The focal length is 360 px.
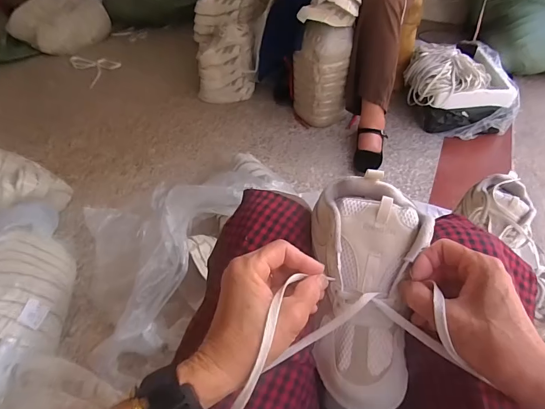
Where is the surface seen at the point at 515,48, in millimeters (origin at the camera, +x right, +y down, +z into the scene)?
(921, -590, 1246)

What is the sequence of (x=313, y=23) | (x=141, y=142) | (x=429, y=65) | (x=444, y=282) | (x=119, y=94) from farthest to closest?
(x=119, y=94) > (x=141, y=142) > (x=429, y=65) > (x=313, y=23) > (x=444, y=282)

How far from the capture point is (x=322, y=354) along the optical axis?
352 mm

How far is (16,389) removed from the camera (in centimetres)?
61.7

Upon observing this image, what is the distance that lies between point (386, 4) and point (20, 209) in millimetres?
1073

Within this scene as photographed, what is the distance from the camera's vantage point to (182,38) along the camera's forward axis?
1.749 m

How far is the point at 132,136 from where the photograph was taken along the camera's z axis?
49.25 inches

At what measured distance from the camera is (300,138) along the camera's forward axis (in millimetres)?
1186

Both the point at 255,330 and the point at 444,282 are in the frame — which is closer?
the point at 255,330

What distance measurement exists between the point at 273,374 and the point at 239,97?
117.3 centimetres

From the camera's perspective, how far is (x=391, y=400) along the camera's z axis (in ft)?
1.036

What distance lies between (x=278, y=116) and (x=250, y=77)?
17.7cm

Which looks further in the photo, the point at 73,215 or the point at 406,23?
the point at 406,23

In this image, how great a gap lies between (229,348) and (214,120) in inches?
43.35

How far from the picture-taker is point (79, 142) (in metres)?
1.236

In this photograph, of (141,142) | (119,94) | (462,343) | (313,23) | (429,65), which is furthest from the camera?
(119,94)

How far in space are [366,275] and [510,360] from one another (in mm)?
127

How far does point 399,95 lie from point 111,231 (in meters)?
1.029

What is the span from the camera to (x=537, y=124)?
1.201m

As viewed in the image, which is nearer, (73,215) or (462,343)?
(462,343)

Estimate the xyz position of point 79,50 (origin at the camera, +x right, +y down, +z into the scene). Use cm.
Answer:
(-88.7, -71.6, 168.9)

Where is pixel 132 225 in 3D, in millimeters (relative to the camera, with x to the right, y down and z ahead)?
(-335, 49, 896)

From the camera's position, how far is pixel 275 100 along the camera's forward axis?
1.325 m
